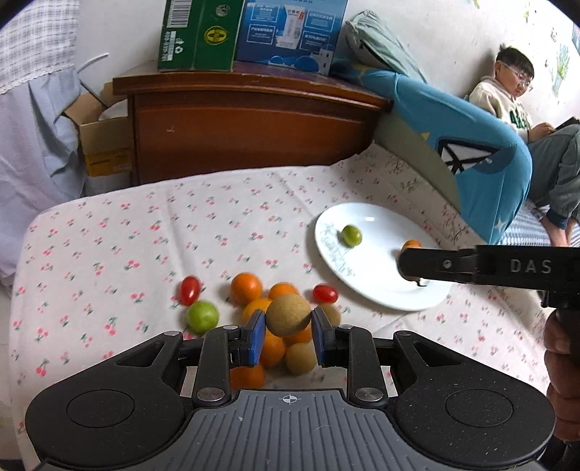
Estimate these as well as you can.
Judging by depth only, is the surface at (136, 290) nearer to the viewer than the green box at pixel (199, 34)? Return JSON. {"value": true}
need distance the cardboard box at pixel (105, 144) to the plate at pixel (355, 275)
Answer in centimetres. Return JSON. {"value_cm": 54.2}
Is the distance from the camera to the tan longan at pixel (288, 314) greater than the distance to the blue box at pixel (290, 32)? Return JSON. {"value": false}
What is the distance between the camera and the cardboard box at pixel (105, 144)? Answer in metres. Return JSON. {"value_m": 0.439}
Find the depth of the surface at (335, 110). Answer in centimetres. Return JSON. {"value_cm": 44.0}
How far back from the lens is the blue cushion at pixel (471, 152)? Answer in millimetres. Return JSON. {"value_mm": 309}
